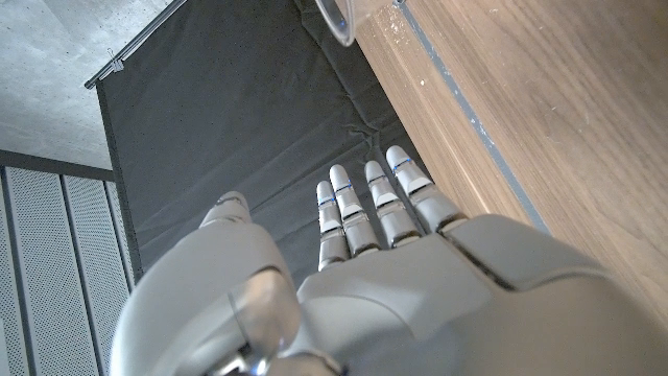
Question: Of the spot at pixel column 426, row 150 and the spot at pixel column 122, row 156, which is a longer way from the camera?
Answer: The spot at pixel column 122, row 156.

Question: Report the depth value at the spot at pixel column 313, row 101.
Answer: 62.3 centimeters.

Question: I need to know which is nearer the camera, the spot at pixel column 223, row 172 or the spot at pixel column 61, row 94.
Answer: The spot at pixel column 223, row 172.

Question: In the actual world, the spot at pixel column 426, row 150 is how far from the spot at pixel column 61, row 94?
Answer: 144.9 centimeters.

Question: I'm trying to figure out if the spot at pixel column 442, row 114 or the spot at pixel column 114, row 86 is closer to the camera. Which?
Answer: The spot at pixel column 442, row 114.

